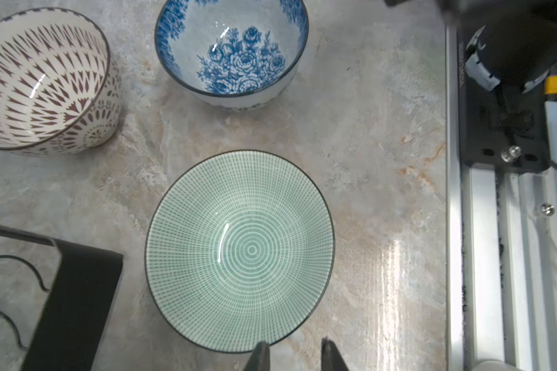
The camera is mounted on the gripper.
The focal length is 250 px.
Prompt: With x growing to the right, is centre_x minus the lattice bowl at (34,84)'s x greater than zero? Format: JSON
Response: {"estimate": "yes"}

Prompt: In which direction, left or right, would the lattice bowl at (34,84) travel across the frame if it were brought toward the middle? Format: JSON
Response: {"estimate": "right"}

